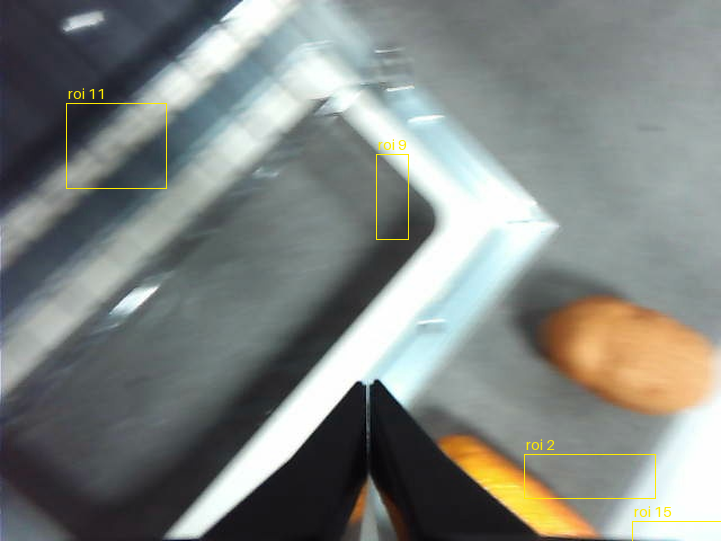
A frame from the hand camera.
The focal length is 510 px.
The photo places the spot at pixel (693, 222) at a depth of 34.8 cm.
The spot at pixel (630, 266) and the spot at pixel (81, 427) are 33.0 cm apart.
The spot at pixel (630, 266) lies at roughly 33.3 cm from the camera.
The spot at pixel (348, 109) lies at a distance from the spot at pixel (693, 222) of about 24.4 cm.
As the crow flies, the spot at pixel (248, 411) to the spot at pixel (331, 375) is 4.7 cm.
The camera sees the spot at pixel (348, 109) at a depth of 29.7 cm.
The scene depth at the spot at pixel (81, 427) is 25.1 cm.
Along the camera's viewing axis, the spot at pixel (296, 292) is 28.1 cm out.
